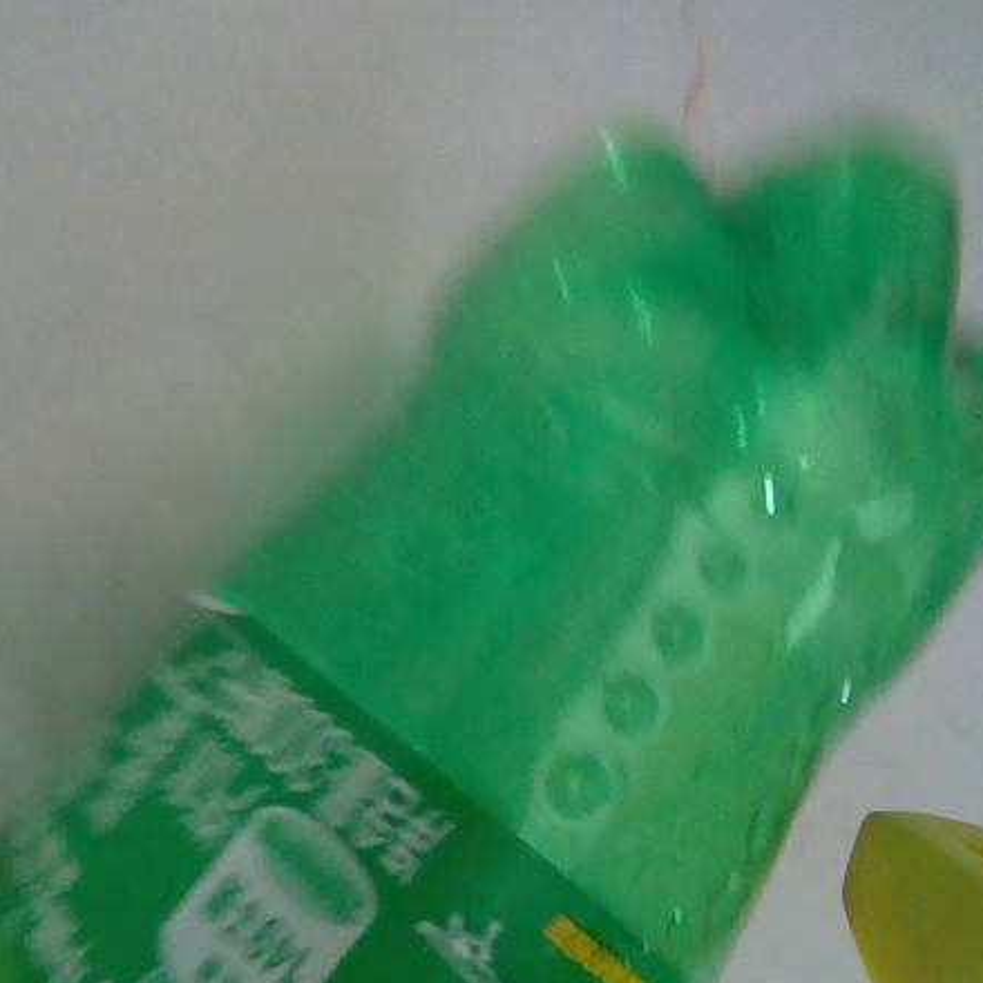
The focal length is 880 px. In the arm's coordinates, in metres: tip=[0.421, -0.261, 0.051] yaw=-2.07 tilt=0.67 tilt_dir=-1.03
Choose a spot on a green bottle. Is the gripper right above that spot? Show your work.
Green bottle: pixel (452, 791)
Where the gripper would land: (406, 861)
Error right in the picture ≈ -0.005 m (as if seen from straight overhead; perspective puts the point's pixel right of the landing spot)
Error up in the picture ≈ 0.012 m
Picture right, in the arm's axes = (cos(yaw), sin(yaw)) = (cos(-2.07), sin(-2.07)) = (-0.479, -0.878)
Picture up, in the arm's axes = (-sin(yaw), cos(yaw)) = (0.878, -0.479)
Move = error right * picture right + error up * picture up = -0.005 * (-0.479, -0.878) + 0.012 * (0.878, -0.479) = (0.013, -0.001) m
Target = tip + move = (0.421, -0.261) + (0.013, -0.001) = (0.434, -0.262) m
Distance to move = sqrt(0.013^2 + (-0.001)^2) = 0.013 m
Lined up (within 0.02 m)? 0.013 < 0.02, so yes
